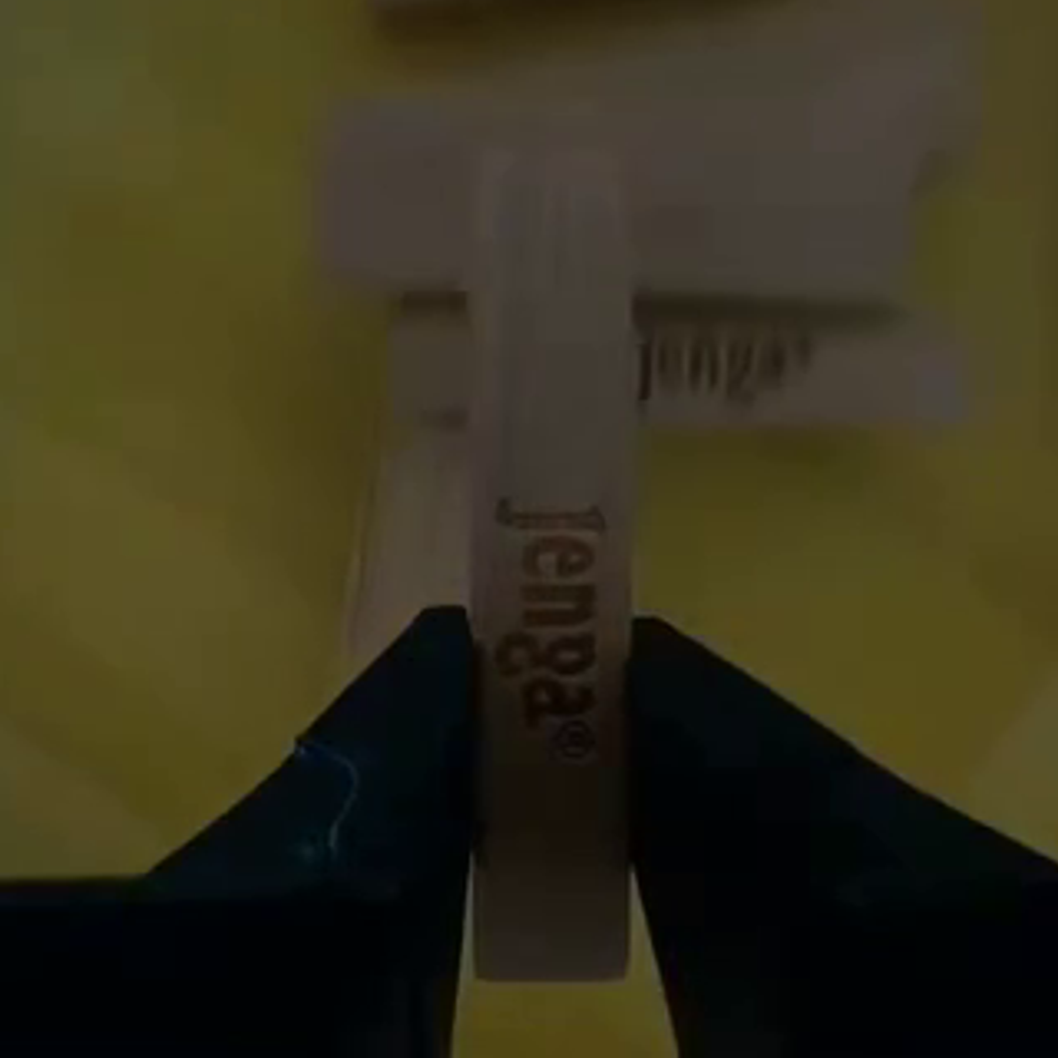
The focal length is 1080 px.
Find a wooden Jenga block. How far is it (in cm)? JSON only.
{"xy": [547, 692], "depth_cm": 9.8}
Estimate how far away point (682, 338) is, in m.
0.139
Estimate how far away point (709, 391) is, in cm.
14.0
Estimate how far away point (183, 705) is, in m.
0.179
